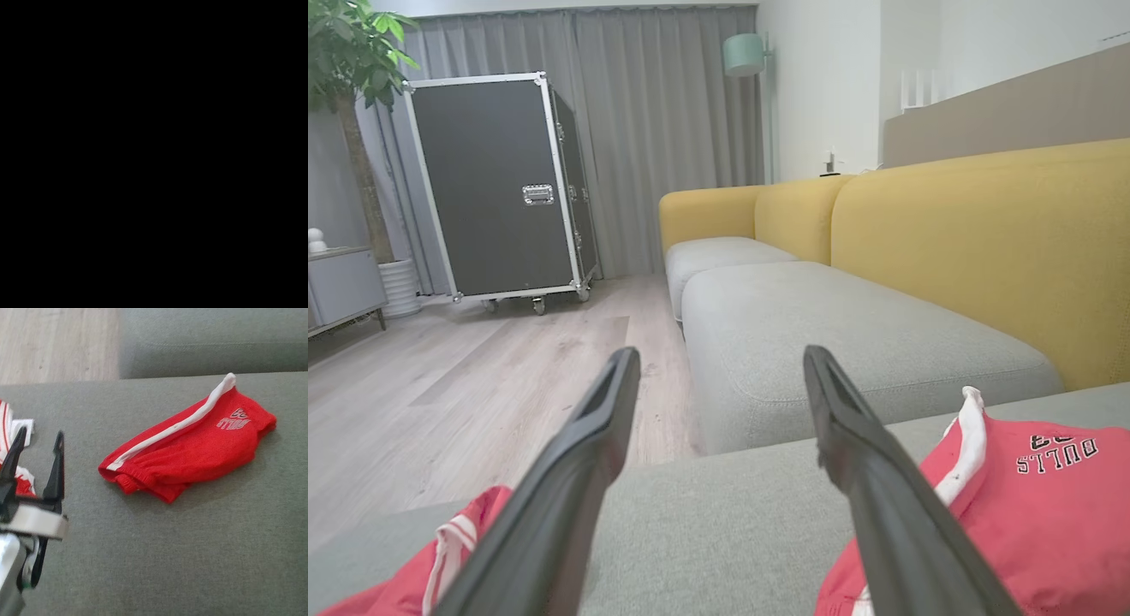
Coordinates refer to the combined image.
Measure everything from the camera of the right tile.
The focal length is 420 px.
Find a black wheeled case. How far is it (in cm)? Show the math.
Pixel: (496, 189)
Edges: (485, 76), (524, 298)
Span in pixels = sqrt((524 - 485)^2 + (298 - 76)^2) = 225 px
Real span ≈ 115.5 cm
Depth = focal length * real span / span in pixels = 420 * 115.5 / 225 = 215.6 cm
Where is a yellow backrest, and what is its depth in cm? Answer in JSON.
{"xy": [1026, 256], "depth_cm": 76.3}
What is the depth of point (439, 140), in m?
2.10
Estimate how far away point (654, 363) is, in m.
1.62
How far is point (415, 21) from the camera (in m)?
2.81
